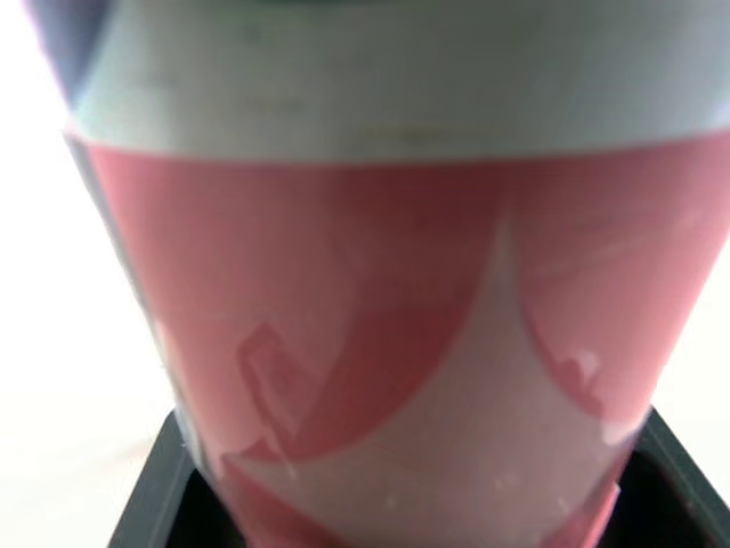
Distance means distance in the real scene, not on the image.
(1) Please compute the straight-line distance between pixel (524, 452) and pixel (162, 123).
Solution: 7.8 cm
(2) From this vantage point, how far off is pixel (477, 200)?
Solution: 5.9 cm
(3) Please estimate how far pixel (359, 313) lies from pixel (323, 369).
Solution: 0.9 cm
